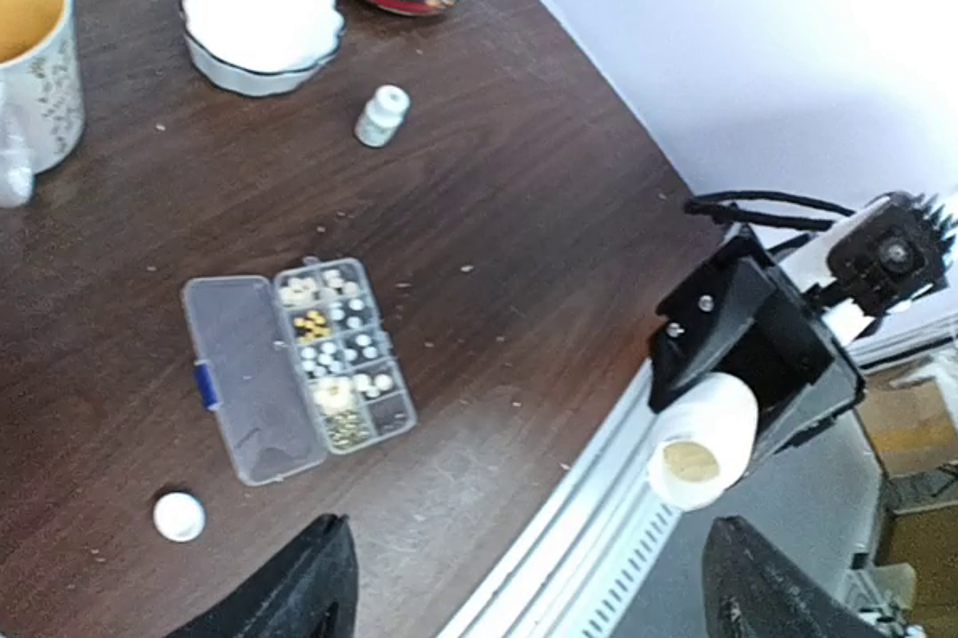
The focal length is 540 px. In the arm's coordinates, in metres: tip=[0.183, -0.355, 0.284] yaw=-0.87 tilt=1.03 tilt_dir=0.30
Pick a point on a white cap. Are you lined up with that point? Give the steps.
White cap: at (179, 517)
Where the gripper would land if lowered straight down: (297, 520)
Error right in the image ≈ -0.076 m
Error up in the image ≈ -0.011 m
Image right, in the arm's axes = (cos(yaw), sin(yaw)) = (cos(-0.87), sin(-0.87)) = (0.645, -0.764)
Image up, in the arm's axes = (-sin(yaw), cos(yaw)) = (0.764, 0.645)
Move = error right × image right + error up × image up = -0.076 × (0.645, -0.764) + (-0.011) × (0.764, 0.645) = (-0.057, 0.051) m
Goal = tip + move = (0.183, -0.355) + (-0.057, 0.051) = (0.126, -0.304) m
Distance to move = √((-0.057)² + 0.051²) = 0.076 m
Lined up (within 0.02 m)? 0.076 ≥ 0.02, so no
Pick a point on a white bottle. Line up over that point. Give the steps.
White bottle: at (381, 117)
Where the gripper would land if lowered straight down: (297, 520)
Error right in the image ≈ 0.004 m
Error up in the image ≈ 0.298 m
Image right, in the arm's axes = (cos(yaw), sin(yaw)) = (cos(-0.87), sin(-0.87)) = (0.645, -0.764)
Image up, in the arm's axes = (-sin(yaw), cos(yaw)) = (0.764, 0.645)
Move = error right × image right + error up × image up = 0.004 × (0.645, -0.764) + 0.298 × (0.764, 0.645) = (0.230, 0.189) m
Goal = tip + move = (0.183, -0.355) + (0.230, 0.189) = (0.413, -0.166) m
Distance to move = √(0.230² + 0.189²) = 0.298 m
Already lined up (within 0.02 m)? 0.298 ≥ 0.02, so no
